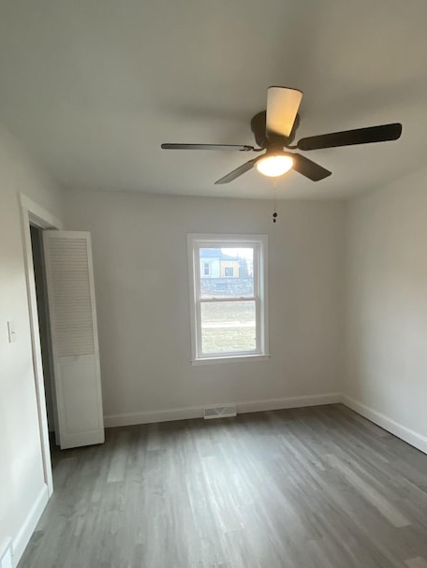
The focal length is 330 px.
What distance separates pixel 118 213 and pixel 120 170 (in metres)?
0.69

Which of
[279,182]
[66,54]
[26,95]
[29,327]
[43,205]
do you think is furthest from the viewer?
[279,182]

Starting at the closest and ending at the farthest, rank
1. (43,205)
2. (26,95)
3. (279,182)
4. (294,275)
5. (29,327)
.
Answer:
(26,95) < (29,327) < (43,205) < (279,182) < (294,275)

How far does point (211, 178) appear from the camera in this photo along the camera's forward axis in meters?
3.12

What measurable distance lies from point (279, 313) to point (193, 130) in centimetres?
235

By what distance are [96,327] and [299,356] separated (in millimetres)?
2366

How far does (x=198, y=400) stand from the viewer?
3725 millimetres

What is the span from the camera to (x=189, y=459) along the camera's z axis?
2.77 m

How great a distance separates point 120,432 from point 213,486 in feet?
4.59

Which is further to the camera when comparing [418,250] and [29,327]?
[418,250]

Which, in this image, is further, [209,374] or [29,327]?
[209,374]

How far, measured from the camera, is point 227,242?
12.8ft

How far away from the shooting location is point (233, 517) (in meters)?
2.03

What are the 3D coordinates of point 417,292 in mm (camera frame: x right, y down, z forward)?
(1856, 95, 2987)

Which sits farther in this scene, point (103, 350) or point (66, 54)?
point (103, 350)

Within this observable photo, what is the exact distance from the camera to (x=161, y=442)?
3124mm

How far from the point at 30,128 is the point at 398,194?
3.06 m

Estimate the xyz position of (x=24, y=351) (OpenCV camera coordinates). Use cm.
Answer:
(-123, 45, 216)

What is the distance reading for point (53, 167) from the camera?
2886 millimetres

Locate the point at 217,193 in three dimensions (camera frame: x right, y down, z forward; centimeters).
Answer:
(5, -92, 364)

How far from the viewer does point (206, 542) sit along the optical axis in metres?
1.81

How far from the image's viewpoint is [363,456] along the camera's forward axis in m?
2.74

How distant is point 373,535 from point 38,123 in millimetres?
3199
